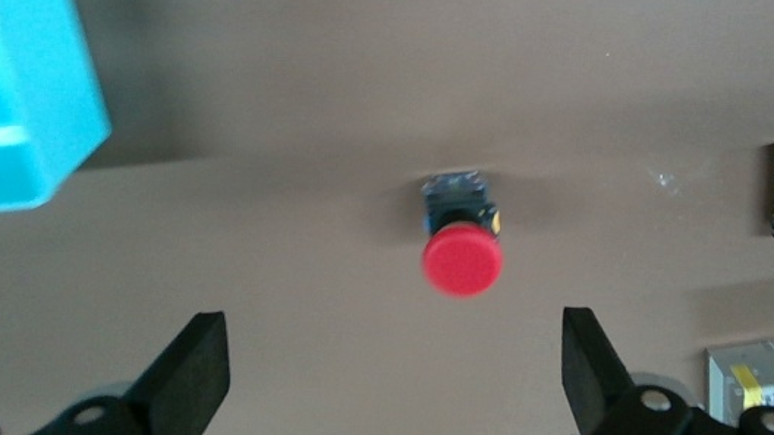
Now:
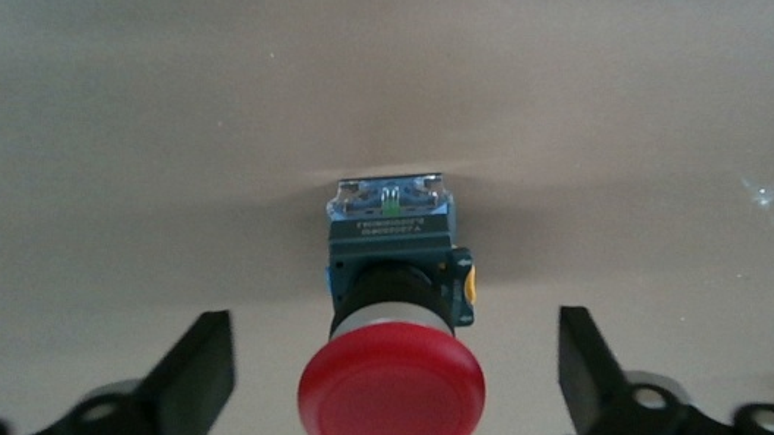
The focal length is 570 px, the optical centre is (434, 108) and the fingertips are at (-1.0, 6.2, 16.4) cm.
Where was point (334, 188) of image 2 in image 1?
[424, 180]
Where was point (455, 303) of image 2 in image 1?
[488, 228]
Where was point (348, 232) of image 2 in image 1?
[435, 198]
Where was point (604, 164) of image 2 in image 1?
[568, 164]
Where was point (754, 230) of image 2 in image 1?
[659, 200]
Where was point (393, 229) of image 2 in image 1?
[457, 196]
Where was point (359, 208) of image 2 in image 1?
[439, 188]
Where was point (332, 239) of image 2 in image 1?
[427, 201]
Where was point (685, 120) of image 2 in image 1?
[611, 138]
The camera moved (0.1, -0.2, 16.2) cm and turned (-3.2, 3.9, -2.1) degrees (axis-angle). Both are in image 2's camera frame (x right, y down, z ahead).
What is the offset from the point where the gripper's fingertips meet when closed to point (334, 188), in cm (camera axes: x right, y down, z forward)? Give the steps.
In image 1: (424, 180)
Lens distortion: small
Without the rotation = (424, 180) rotated by (3.2, -3.9, 2.1) degrees = (383, 147)
Shift in x = 383 − 334 = 49 px
Pixels from centre = 383 − 434 = -51 px
Depth = (focal length × move right − pixels from centre × move ahead) ÷ shift = (570 × 0.1 − (-51) × 16.2) ÷ 49 = (57 − (-826.2)) ÷ 49 = 883.2 ÷ 49 = 18.0 cm
Right of the camera = (x − centre x) × depth ÷ focal length = (334 − 434) × 18.0 ÷ 570 = -3.2 cm
Down from the camera = (y − centre y) × depth ÷ focal length = (188 − 108) × 18.0 ÷ 570 = 2.5 cm
From the fingertips = (right, down, depth) − fingertips = (-3.2, 2.5, 18.0) − (-1.0, 6.2, 16.4) = (-2.2, -3.7, 1.6) cm
Would closing now pinch that exact spot? no
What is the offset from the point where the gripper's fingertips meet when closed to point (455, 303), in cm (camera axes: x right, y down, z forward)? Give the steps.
In image 1: (488, 228)
Lens distortion: small
Without the rotation = (488, 228) rotated by (3.2, -3.9, 2.1) degrees = (445, 196)
Shift in y = 196 − 303 = -107 px
Pixels from centre = 196 − 108 = 88 px
Depth = (focal length × move down − pixels from centre × move ahead) ÷ shift = (570 × (-0.2) − 88 × 16.2) ÷ (-107) = (-114 − 1425.6) ÷ (-107) = -1539.6 ÷ (-107) = 14.4 cm
Right of the camera = (x − centre x) × depth ÷ focal length = (455 − 434) × 14.4 ÷ 570 = 0.5 cm
Down from the camera = (y − centre y) × depth ÷ focal length = (303 − 108) × 14.4 ÷ 570 = 4.9 cm
From the fingertips = (right, down, depth) − fingertips = (0.5, 4.9, 14.4) − (-1.0, 6.2, 16.4) = (1.5, -1.3, -2.0) cm
Would closing now pinch that exact spot? maybe
